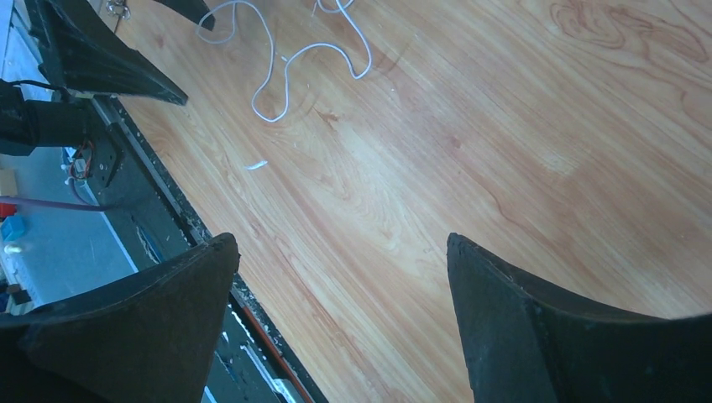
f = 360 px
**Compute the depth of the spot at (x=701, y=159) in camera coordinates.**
190 mm

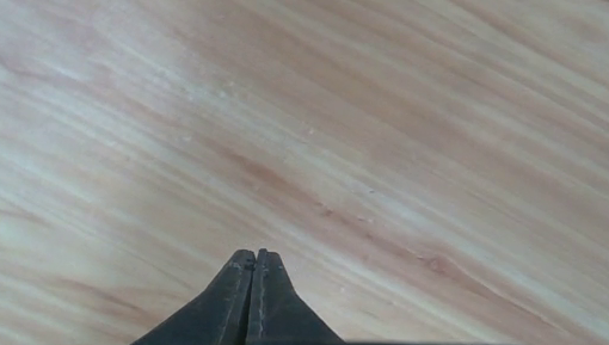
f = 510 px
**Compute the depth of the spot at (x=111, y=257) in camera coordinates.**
234 mm

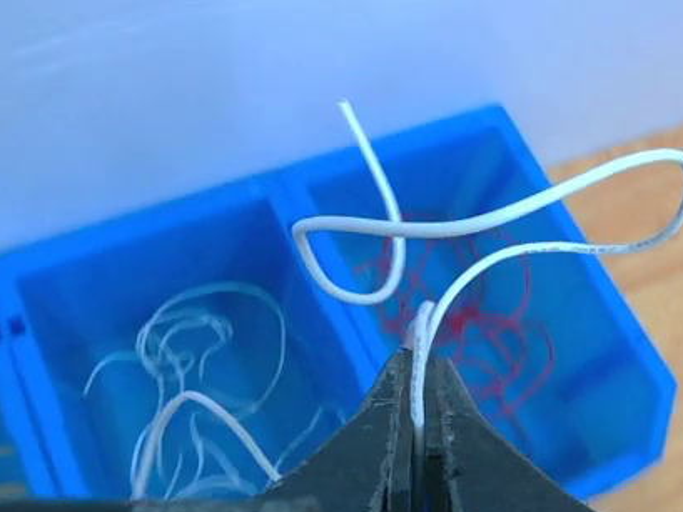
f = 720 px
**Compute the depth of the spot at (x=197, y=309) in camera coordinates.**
462 mm

